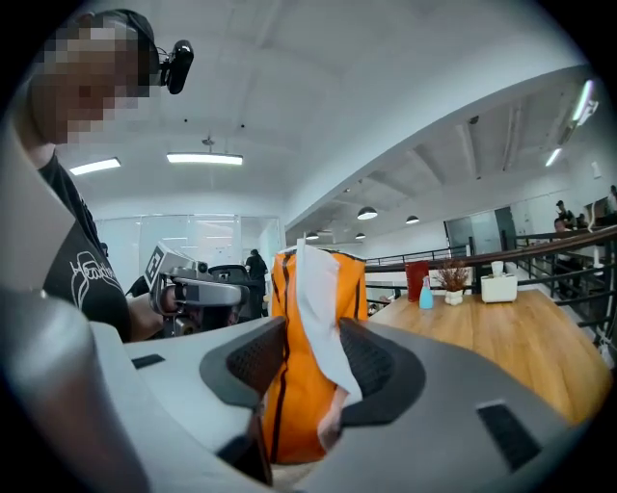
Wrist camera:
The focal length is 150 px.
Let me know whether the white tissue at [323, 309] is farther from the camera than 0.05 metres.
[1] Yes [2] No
1
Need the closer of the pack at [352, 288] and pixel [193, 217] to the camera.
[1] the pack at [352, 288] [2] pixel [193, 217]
1
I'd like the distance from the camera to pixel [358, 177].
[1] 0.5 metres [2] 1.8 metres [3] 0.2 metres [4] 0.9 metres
2
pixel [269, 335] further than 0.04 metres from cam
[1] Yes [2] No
1
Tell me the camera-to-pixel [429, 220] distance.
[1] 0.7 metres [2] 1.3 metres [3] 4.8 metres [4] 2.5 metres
3
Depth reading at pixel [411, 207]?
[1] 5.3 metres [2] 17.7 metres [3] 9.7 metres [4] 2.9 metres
1
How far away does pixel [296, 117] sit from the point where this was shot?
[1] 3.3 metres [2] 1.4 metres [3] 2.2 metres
3
